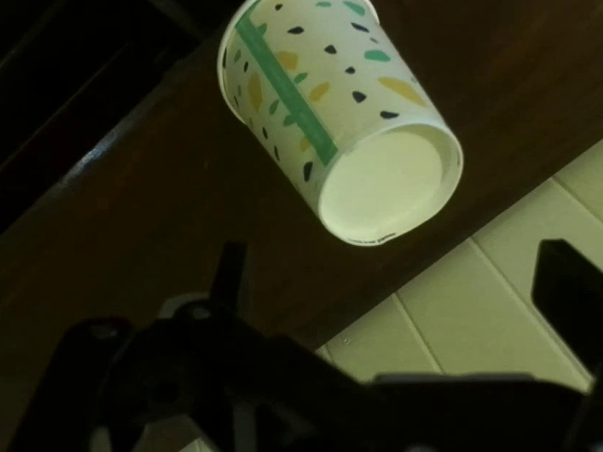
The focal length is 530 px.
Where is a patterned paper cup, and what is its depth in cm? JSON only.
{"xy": [324, 92], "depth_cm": 19.9}
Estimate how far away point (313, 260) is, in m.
0.39
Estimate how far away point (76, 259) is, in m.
0.32
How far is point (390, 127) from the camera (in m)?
0.18
